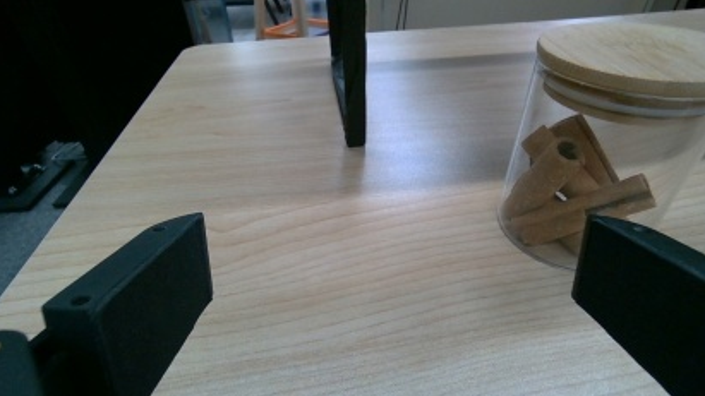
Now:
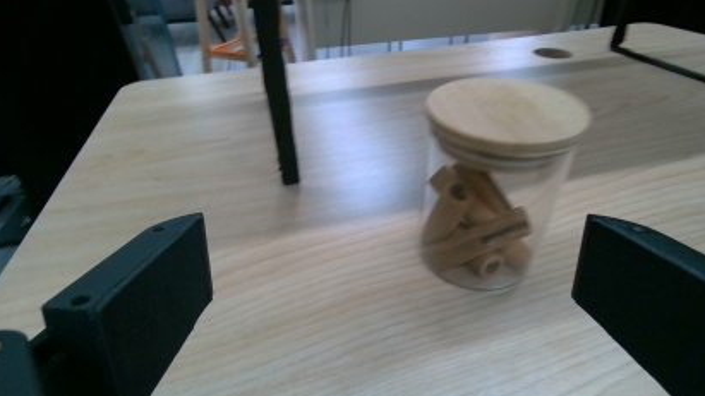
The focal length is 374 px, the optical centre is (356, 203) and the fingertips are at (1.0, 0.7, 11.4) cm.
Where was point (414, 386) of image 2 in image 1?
[503, 368]
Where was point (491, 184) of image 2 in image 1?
[598, 151]
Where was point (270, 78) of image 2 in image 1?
[343, 26]
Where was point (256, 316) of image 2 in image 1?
[317, 274]
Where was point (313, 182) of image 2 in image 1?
[378, 146]
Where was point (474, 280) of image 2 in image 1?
[568, 259]
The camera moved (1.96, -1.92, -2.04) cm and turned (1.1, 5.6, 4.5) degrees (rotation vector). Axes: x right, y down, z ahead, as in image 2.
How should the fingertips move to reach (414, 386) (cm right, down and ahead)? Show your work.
In image 1: (503, 368)
Lens distortion: small
With the camera's turn undone = (503, 368) rotated by (-1.1, -5.6, -4.5) degrees = (476, 360)
Disparity in x = 476 - 414 = 62 px
Pixels from centre = 476 - 356 = 120 px
Depth = (focal length * move right - pixels from centre * move ahead) / disparity = (374 * 1.96 - 120 * (-2.04)) / 62 = (733.04 - (-244.8)) / 62 = 977.84 / 62 = 15.8 cm
Right of the camera = (x - centre x) * depth / focal length = (414 - 356) * 15.8 / 374 = 2.5 cm
Down from the camera = (y - centre y) * depth / focal length = (386 - 203) * 15.8 / 374 = 7.7 cm
Offset = (right, down, depth) - fingertips = (2.5, 7.7, 15.8) - (1.0, 0.7, 11.4) = (1.5, 7.0, 4.4) cm
Between the fingers? no
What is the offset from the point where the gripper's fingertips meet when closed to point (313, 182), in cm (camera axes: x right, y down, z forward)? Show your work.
In image 1: (378, 146)
Lens distortion: small
With the camera's turn undone = (378, 146) rotated by (-1.1, -5.6, -4.5) degrees = (337, 153)
Disparity in y = 153 - 182 = -29 px
Pixels from centre = 153 - 203 = -50 px
Depth = (focal length * move down - pixels from centre * move ahead) / disparity = (374 * (-1.92) - (-50) * (-2.04)) / (-29) = (-718.08 - 102) / (-29) = -820.08 / (-29) = 28.3 cm
Right of the camera = (x - centre x) * depth / focal length = (313 - 356) * 28.3 / 374 = -3.3 cm
Down from the camera = (y - centre y) * depth / focal length = (182 - 203) * 28.3 / 374 = -1.6 cm
Offset = (right, down, depth) - fingertips = (-3.3, -1.6, 28.3) - (1.0, 0.7, 11.4) = (-4.3, -2.3, 16.9) cm
Between the fingers? no
